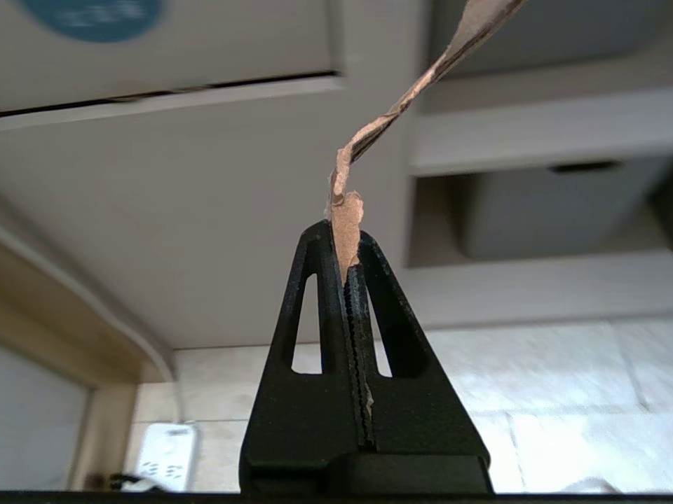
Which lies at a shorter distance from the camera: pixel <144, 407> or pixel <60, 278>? Pixel <60, 278>.
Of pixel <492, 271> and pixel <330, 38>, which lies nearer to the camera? Pixel <330, 38>.
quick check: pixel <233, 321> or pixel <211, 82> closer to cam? Pixel <211, 82>.
